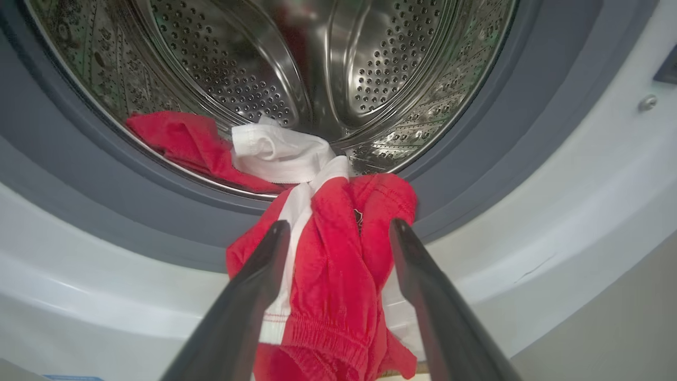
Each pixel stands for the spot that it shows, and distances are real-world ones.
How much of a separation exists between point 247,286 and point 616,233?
250 mm

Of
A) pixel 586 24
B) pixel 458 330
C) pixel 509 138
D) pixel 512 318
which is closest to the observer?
pixel 458 330

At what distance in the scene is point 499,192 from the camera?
6.59 inches

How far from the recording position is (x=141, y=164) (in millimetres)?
202

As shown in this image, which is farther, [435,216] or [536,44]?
[435,216]

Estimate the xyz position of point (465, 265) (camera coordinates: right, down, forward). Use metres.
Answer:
(0.108, 0.052, 0.222)

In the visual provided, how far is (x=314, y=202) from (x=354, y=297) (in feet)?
0.27

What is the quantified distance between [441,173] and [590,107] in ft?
0.29

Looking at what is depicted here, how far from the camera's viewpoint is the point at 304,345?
0.16 metres

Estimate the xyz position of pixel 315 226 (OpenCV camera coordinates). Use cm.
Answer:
(-1.8, 1.6, 18.9)

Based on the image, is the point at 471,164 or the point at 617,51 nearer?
the point at 617,51

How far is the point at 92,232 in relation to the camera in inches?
6.38

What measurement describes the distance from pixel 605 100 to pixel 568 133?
2.3cm

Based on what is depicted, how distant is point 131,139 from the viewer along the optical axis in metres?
0.21

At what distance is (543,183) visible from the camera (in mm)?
168

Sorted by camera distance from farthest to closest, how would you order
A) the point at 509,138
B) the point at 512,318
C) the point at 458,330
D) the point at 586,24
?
the point at 512,318 → the point at 509,138 → the point at 586,24 → the point at 458,330

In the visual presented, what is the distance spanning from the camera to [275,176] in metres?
0.25

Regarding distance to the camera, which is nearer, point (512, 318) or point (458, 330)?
point (458, 330)

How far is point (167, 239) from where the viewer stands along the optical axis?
180mm

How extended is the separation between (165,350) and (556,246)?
363mm

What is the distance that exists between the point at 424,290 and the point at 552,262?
19.2cm

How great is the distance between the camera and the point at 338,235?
183 millimetres

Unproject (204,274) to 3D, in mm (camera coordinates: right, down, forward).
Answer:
(-108, 55, 205)
